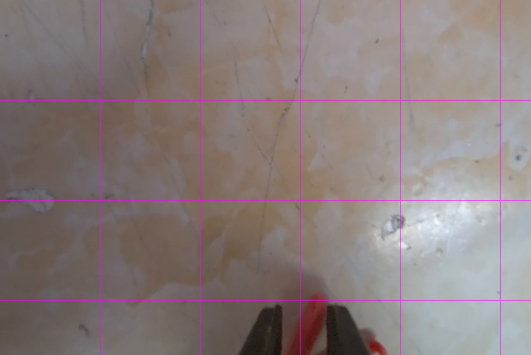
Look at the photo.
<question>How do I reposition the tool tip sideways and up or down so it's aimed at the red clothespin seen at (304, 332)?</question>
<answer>right: 1mm and down: 6mm</answer>
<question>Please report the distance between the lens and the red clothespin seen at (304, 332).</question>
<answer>99mm</answer>
